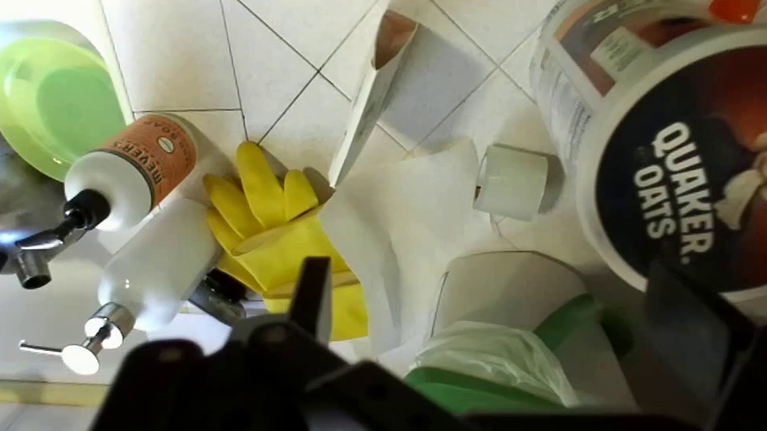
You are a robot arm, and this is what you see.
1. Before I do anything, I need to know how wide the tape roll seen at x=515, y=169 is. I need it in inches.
2.1 in
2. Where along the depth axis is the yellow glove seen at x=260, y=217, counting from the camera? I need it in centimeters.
53.8 cm
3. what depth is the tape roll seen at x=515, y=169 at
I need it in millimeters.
478 mm
